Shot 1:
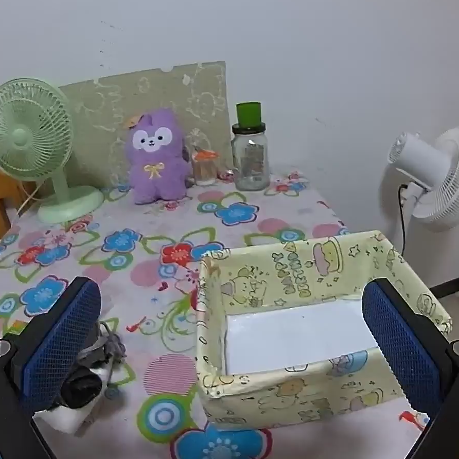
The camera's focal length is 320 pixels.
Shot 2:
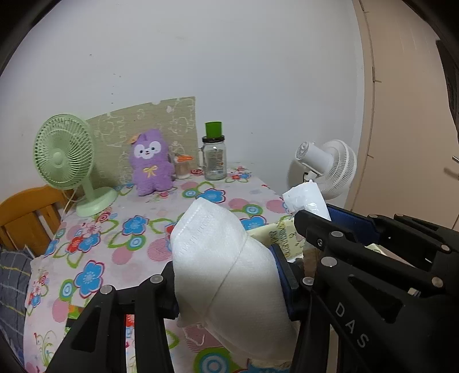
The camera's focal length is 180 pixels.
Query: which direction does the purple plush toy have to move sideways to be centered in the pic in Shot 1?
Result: right
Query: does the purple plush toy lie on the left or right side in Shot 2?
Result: left
